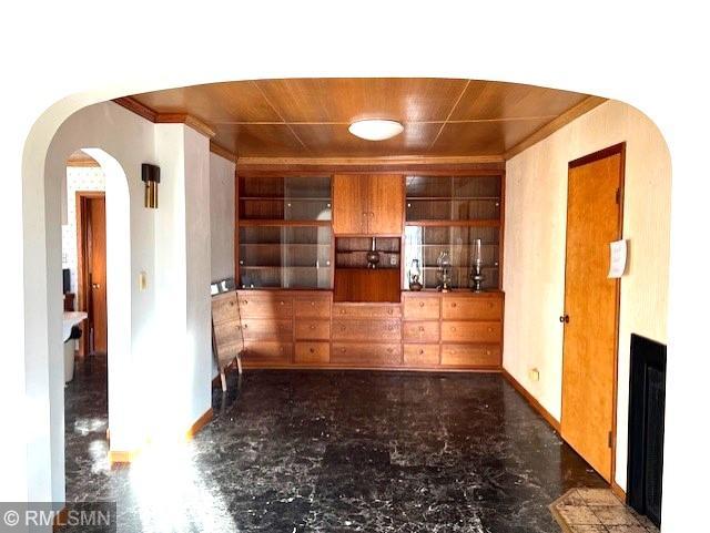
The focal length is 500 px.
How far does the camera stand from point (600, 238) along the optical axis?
3227mm

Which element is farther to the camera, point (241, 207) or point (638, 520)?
point (241, 207)

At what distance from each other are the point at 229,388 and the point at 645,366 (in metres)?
3.83

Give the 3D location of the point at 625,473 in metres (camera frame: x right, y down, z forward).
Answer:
(1.56, 1.20, 2.89)

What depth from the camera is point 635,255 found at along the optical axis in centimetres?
280

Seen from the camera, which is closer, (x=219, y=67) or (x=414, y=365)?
(x=219, y=67)

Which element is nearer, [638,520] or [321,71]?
[321,71]

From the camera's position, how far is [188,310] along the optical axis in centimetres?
377

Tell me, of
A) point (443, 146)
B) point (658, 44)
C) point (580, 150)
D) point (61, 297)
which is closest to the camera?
point (658, 44)

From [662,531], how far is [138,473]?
9.69ft

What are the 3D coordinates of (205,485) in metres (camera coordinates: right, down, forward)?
(-0.93, 1.36, 3.10)

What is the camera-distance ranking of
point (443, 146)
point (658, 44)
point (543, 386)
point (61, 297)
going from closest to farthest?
1. point (658, 44)
2. point (61, 297)
3. point (543, 386)
4. point (443, 146)

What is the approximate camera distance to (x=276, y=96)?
3.33 m

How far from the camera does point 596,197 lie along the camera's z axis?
10.8 ft

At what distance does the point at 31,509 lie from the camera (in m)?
1.90

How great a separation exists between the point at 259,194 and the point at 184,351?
2.73m

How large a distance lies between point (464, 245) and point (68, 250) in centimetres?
492

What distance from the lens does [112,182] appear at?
10.8 feet

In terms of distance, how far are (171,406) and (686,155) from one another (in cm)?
349

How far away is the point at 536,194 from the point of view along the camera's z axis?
4535 millimetres

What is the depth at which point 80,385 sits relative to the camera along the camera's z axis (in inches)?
202

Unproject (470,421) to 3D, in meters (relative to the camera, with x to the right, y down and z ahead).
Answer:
(0.97, 1.30, 4.19)

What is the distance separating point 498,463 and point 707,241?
227 centimetres
